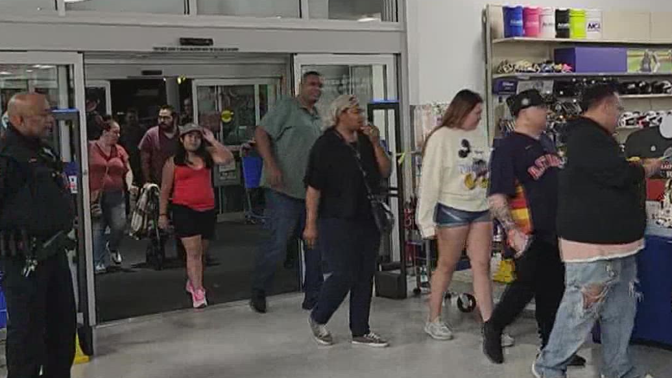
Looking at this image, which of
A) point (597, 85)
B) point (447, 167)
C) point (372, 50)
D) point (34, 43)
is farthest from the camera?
point (372, 50)

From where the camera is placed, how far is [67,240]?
4890mm

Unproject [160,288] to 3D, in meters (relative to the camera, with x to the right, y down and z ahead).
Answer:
(-1.32, 0.75, 8.20)

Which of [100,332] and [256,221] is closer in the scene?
[100,332]

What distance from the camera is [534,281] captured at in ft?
17.5

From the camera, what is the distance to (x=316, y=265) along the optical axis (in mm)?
7268

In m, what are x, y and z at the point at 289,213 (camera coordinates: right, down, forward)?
(-0.32, 0.17, 7.45)

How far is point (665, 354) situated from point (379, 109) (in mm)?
3376

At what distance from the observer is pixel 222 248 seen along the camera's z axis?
370 inches

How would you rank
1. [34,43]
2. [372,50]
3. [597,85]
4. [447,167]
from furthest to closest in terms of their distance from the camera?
[372,50]
[34,43]
[447,167]
[597,85]

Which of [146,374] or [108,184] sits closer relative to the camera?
[146,374]

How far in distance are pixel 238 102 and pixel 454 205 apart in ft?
9.71

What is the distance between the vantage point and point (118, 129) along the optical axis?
8.28 meters

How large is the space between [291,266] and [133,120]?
168cm

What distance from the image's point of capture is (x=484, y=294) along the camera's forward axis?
5759 millimetres

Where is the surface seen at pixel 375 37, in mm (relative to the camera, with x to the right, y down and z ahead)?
(314, -1190, 8295)

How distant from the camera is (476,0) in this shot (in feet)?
32.3

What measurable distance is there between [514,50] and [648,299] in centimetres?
481

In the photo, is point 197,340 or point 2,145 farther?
point 197,340

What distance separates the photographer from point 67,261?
5.00 metres

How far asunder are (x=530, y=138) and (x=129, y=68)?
11.7 ft

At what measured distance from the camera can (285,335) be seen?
6.58 metres

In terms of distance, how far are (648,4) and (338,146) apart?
6.45m
